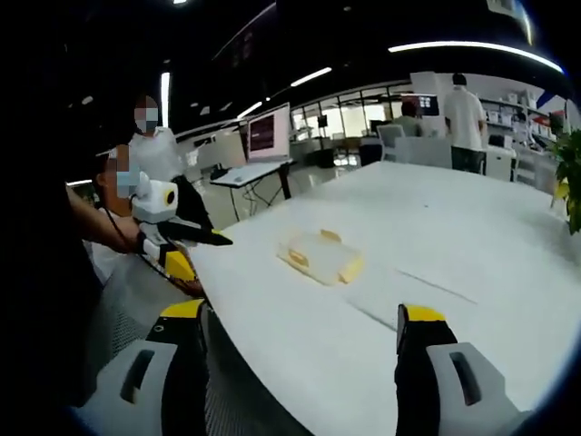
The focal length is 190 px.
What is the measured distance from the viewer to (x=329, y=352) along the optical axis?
0.20m

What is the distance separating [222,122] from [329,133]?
10.032 ft

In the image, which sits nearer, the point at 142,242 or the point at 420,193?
the point at 142,242

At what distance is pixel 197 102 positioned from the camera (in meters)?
3.81

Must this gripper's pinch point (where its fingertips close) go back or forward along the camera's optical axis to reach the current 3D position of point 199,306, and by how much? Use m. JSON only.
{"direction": "back", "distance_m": 0.032}

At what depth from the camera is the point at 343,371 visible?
17.3 cm

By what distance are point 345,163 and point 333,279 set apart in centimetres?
464.9

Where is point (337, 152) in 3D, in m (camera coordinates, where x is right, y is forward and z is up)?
(1.048, 4.826, 1.832)

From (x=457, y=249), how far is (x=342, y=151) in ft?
16.22

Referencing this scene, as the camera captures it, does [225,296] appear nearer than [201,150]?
Yes

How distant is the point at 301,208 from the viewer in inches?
26.40

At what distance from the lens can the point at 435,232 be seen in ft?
1.22

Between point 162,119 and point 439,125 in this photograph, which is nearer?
point 439,125

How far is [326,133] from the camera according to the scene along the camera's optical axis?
500.5 centimetres

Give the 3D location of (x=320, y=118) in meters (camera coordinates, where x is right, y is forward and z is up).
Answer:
(0.619, 4.822, 2.863)

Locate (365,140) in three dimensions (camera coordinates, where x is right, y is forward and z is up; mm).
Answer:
(1597, 4080, 1908)

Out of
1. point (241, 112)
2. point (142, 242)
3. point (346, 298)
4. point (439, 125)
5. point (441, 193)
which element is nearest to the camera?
point (142, 242)

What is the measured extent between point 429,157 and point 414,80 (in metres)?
4.43

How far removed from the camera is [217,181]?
30.30 inches

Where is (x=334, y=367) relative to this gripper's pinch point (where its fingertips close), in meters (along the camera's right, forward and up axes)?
(0.033, 0.054, -0.123)

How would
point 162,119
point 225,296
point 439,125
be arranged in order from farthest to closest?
point 162,119 > point 439,125 > point 225,296

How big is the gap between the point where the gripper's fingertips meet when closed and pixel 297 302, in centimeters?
18.6

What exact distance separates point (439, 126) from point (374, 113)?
2.33 m

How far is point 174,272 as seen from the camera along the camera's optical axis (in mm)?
209

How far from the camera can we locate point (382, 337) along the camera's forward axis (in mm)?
202

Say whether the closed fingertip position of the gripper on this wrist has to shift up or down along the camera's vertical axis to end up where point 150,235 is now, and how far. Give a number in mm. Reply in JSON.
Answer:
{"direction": "up", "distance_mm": 34}

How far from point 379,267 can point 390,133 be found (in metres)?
2.39
